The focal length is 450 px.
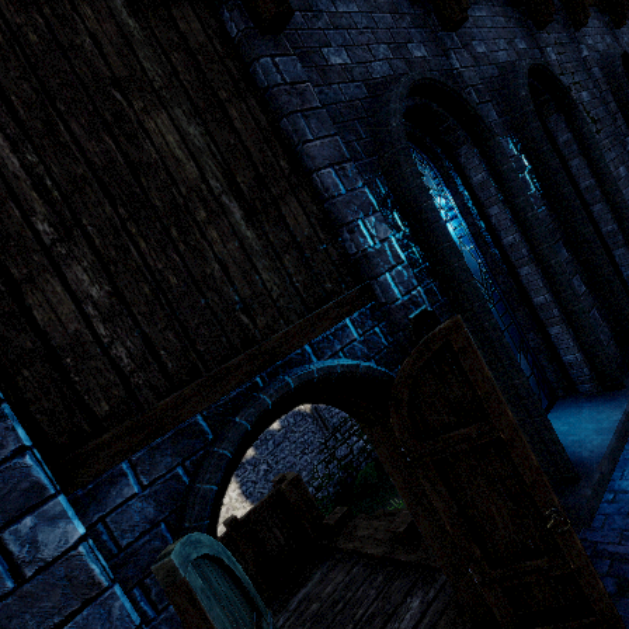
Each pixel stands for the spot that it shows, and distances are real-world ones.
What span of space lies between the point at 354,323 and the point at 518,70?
16.1ft

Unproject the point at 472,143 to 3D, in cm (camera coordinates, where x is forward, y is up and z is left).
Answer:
(517, 192, -179)

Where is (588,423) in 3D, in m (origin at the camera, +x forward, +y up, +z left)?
(4.83, -1.19, -2.98)

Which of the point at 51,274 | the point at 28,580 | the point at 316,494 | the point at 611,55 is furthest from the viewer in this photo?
the point at 316,494

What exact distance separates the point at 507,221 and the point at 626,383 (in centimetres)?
238

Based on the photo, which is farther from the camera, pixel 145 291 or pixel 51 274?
pixel 145 291

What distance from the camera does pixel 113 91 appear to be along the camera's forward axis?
2.92 m

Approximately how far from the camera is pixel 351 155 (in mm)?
3985

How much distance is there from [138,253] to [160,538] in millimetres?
1611

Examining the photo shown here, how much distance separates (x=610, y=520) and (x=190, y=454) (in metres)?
4.16

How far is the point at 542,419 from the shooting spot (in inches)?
159

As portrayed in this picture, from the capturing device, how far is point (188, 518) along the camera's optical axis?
92.1 inches

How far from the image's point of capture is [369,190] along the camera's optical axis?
3990 mm

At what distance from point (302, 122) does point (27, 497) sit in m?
3.11

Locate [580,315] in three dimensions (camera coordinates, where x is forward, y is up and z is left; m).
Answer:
(5.15, -0.01, -3.05)

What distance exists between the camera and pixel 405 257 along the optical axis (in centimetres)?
400

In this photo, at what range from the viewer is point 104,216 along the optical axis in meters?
2.65

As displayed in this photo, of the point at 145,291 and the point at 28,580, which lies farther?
the point at 145,291

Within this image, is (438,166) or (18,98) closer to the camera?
(18,98)

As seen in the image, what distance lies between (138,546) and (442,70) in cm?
565

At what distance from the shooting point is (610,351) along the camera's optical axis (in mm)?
5689

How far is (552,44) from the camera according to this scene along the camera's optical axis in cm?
794

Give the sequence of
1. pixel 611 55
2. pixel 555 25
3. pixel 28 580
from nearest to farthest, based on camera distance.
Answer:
pixel 28 580 → pixel 555 25 → pixel 611 55
